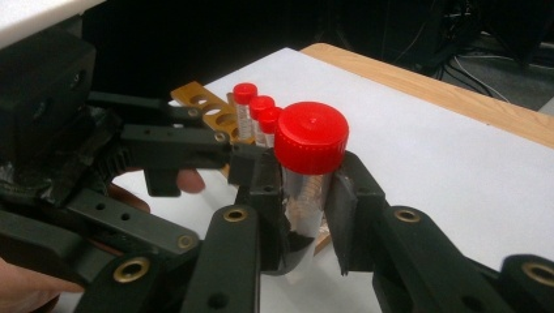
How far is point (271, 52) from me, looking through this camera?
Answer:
143.1 cm
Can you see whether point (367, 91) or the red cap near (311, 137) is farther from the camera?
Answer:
point (367, 91)
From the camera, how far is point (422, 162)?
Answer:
32.7 cm
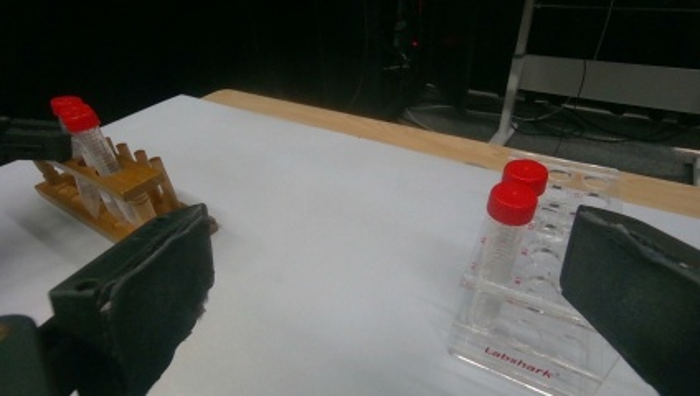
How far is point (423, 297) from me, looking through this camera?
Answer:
27.3 cm
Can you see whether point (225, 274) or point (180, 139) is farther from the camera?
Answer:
point (180, 139)
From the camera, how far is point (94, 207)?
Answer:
34.7 cm
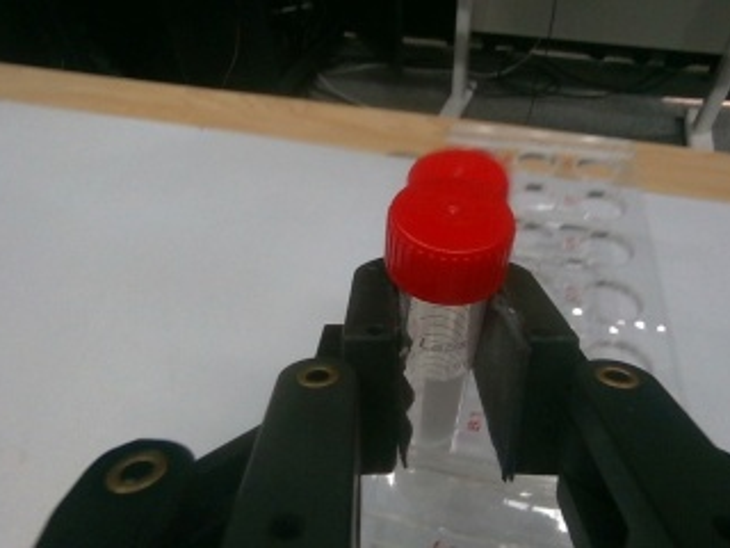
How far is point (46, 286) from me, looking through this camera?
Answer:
26.8 cm
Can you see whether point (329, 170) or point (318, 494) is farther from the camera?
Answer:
point (329, 170)
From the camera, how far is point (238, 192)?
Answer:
31.8 cm
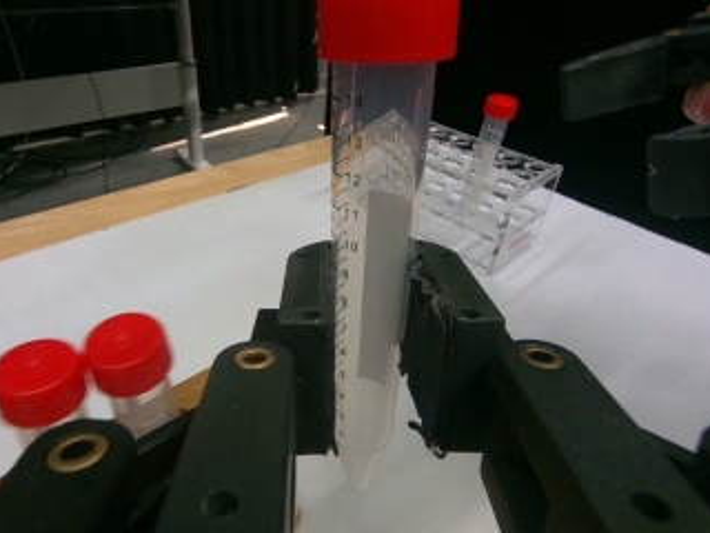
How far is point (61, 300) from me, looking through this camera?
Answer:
31.7 cm
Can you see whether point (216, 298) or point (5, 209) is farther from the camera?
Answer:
point (5, 209)
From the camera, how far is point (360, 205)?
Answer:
7.4 cm
